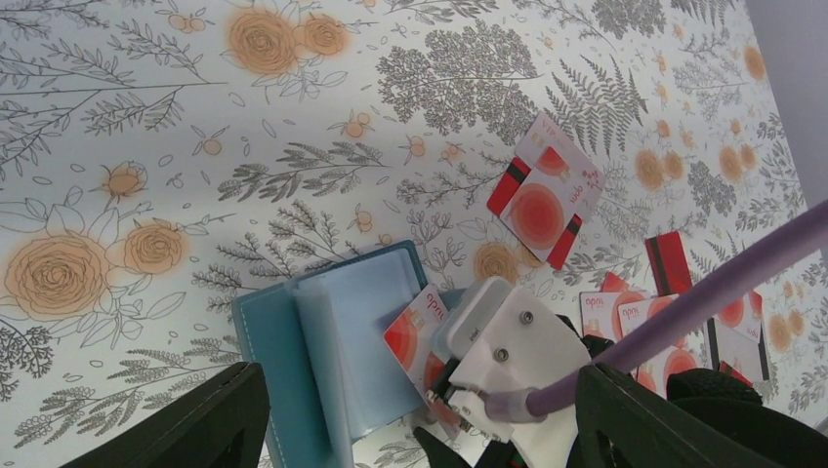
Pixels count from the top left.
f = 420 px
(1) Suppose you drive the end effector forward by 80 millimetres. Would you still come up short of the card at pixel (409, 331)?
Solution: yep
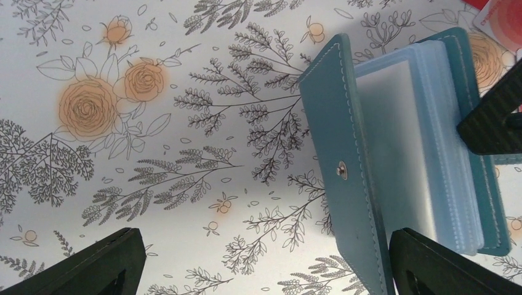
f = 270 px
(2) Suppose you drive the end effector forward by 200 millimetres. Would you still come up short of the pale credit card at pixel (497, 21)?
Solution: nope
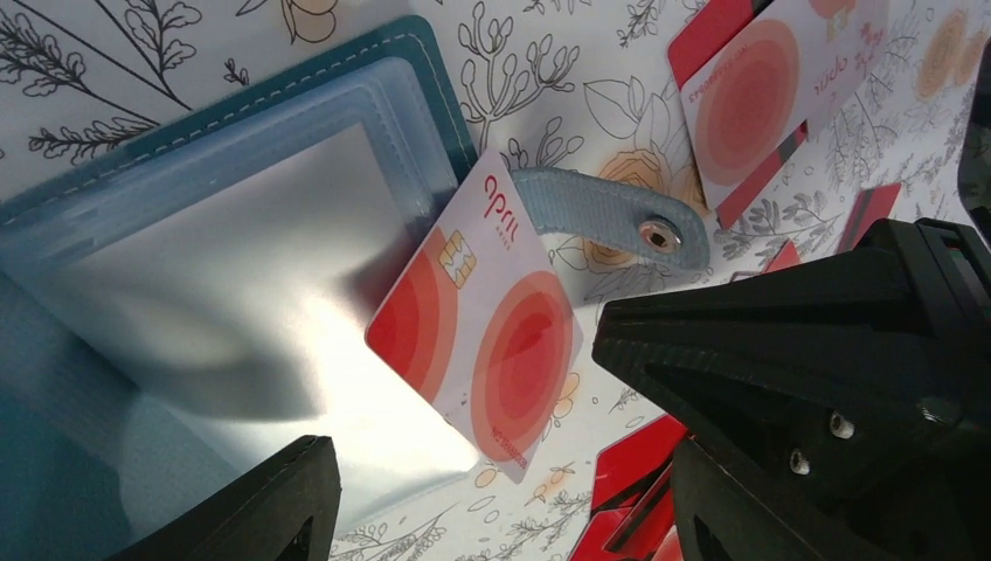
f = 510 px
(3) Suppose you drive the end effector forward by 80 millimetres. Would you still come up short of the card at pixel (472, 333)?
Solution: nope
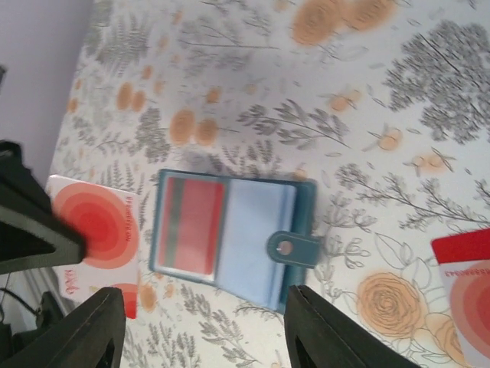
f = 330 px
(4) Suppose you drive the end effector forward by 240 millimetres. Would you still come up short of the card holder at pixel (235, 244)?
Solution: nope
